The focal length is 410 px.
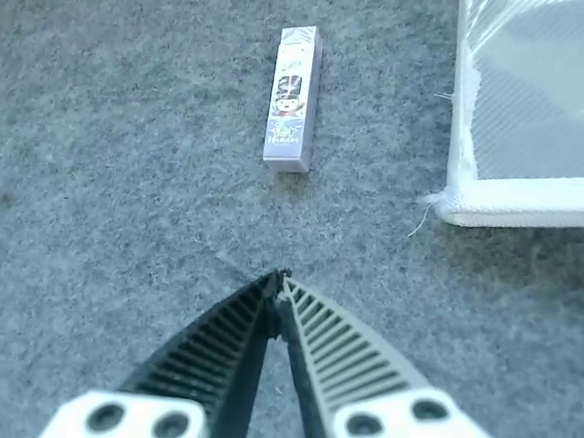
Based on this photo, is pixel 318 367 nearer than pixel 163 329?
Yes

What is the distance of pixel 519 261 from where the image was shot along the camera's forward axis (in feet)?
0.473

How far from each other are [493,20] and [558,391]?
0.455 feet

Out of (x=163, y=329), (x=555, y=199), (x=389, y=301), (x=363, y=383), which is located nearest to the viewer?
(x=363, y=383)

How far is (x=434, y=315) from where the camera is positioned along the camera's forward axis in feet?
0.484

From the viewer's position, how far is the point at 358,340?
9.7cm

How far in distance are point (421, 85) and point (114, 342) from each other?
6.67 inches

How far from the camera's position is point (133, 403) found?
0.076 metres

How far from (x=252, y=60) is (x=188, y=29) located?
4.4 cm

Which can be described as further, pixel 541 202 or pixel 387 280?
pixel 387 280

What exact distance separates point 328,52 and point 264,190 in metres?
0.070

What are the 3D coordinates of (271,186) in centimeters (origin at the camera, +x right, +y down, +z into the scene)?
(-0.8, -1.2, 17.8)

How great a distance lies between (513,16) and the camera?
0.540ft

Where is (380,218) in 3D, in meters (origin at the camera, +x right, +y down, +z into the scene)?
(0.036, 0.002, 0.161)

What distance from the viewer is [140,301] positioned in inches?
7.15

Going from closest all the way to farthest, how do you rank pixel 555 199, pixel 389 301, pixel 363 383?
1. pixel 363 383
2. pixel 555 199
3. pixel 389 301

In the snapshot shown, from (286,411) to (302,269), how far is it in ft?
0.173

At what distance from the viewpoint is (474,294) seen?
0.478 ft

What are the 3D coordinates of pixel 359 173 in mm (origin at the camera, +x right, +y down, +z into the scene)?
(28, -17, 169)

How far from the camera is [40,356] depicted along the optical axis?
0.188 meters

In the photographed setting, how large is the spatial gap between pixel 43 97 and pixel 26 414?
16.2 centimetres

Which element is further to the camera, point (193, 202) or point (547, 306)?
point (193, 202)

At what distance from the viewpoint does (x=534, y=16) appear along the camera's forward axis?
0.162 meters
